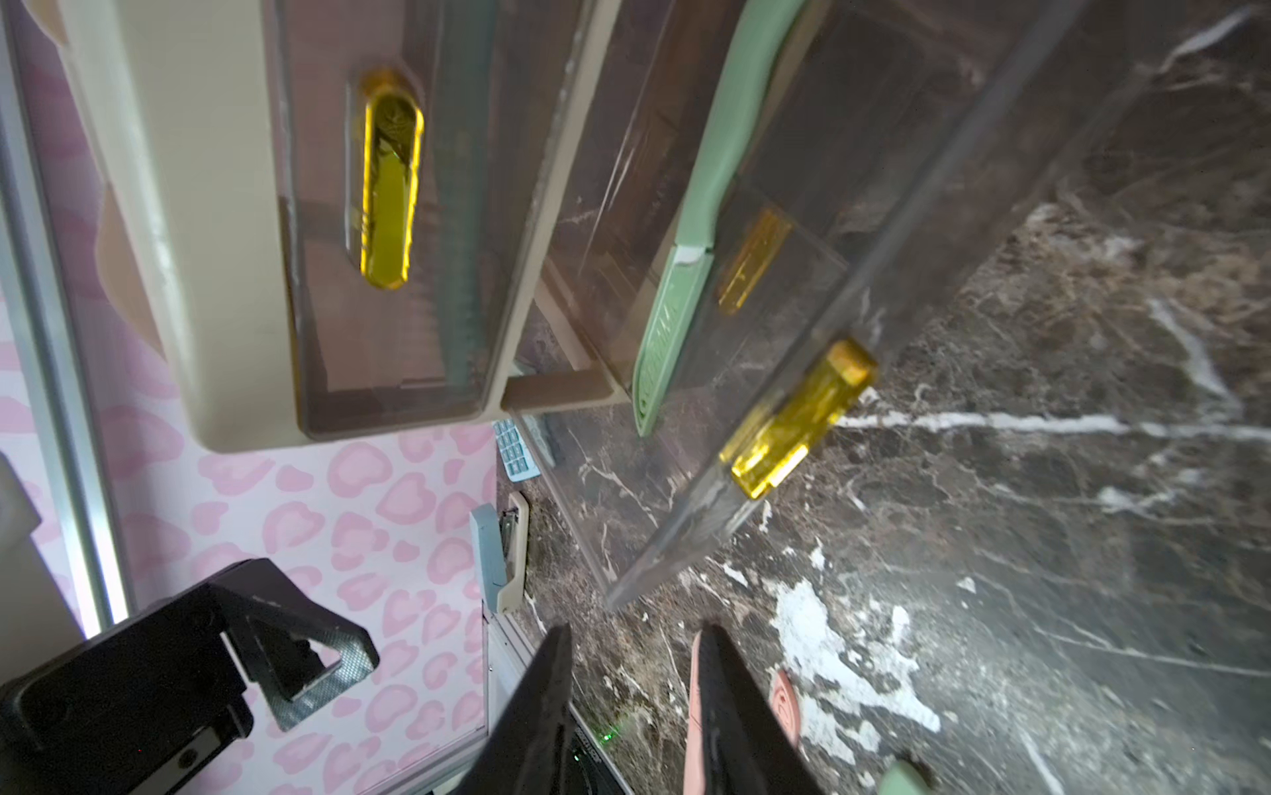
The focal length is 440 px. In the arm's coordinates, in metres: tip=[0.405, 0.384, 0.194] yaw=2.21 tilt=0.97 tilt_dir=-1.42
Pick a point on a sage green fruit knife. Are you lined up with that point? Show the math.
Sage green fruit knife: pixel (694, 207)
Where the gripper would land, going straight down: (942, 501)
Error right in the image ≈ -0.055 m
Error up in the image ≈ 0.116 m
Image right, in the arm's axes = (cos(yaw), sin(yaw)) = (cos(2.21), sin(2.21)) = (-0.597, 0.803)
Image up, in the arm's axes = (-sin(yaw), cos(yaw)) = (-0.803, -0.597)
Move = error right × image right + error up × image up = -0.055 × (-0.597, 0.803) + 0.116 × (-0.803, -0.597) = (-0.060, -0.113) m
Target = tip + move = (0.405, 0.384) + (-0.060, -0.113) = (0.345, 0.271) m
Length of the move = √((-0.060)² + (-0.113)²) = 0.128 m
Lined up (within 0.02 m)? 0.128 ≥ 0.02, so no
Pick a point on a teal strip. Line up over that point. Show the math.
Teal strip: pixel (461, 207)
Where the gripper would land, going straight down: (942, 501)
Error right in the image ≈ -0.065 m
Error up in the image ≈ 0.101 m
Image right, in the arm's axes = (cos(yaw), sin(yaw)) = (cos(2.21), sin(2.21)) = (-0.597, 0.803)
Image up, in the arm's axes = (-sin(yaw), cos(yaw)) = (-0.803, -0.597)
Move = error right × image right + error up × image up = -0.065 × (-0.597, 0.803) + 0.101 × (-0.803, -0.597) = (-0.042, -0.112) m
Target = tip + move = (0.405, 0.384) + (-0.042, -0.112) = (0.363, 0.272) m
Length of the move = √((-0.042)² + (-0.112)²) = 0.120 m
Already lined up (within 0.02 m)? 0.120 ≥ 0.02, so no
